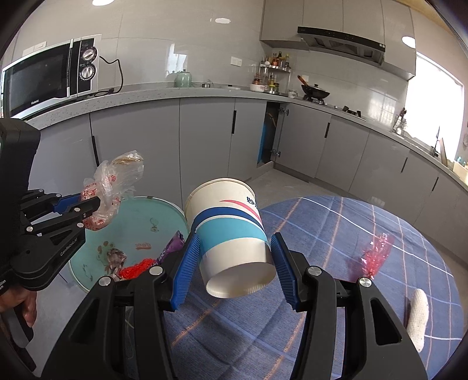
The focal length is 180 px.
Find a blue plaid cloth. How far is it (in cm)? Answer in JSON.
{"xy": [249, 337], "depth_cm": 13.4}
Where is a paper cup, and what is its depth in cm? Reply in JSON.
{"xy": [236, 262], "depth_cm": 9.9}
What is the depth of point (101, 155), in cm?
51.9
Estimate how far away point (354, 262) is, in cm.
22.7
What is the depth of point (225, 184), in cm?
15.7
